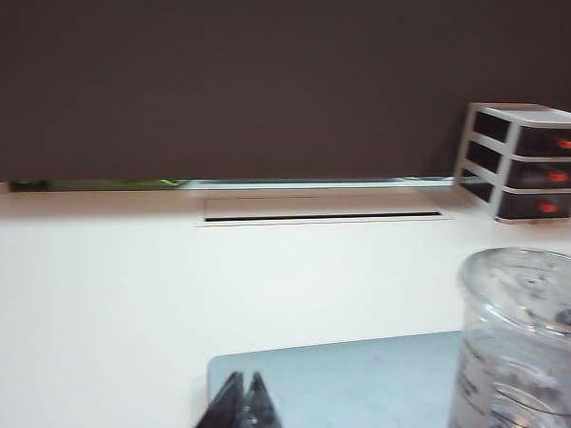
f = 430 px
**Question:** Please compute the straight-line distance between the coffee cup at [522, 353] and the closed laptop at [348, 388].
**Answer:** about 5.8 inches

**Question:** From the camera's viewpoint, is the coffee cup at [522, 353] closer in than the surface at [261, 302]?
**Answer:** yes

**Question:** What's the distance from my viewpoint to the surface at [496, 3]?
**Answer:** about 26.9 inches

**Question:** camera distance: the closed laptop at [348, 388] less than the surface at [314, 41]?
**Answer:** yes

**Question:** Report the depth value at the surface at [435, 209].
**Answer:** about 27.9 inches

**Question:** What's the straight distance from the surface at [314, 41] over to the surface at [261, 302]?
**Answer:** about 16.8 inches

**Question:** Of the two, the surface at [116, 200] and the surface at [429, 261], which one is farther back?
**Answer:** the surface at [116, 200]

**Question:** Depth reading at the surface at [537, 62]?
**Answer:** about 29.0 inches

